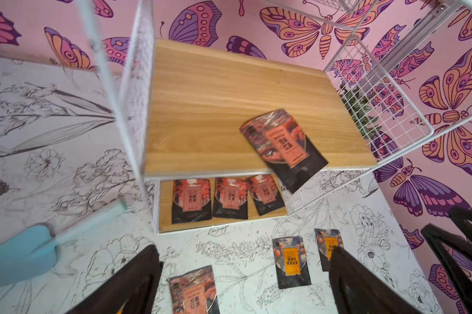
Input: What's the remaining forward stroke to the bottom board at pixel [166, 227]? Tell me briefly.
Output: The bottom board: 0.179 m.
Input: I need to center on the bottom board. Shift left or right? Tell me briefly.
Output: The bottom board? left.
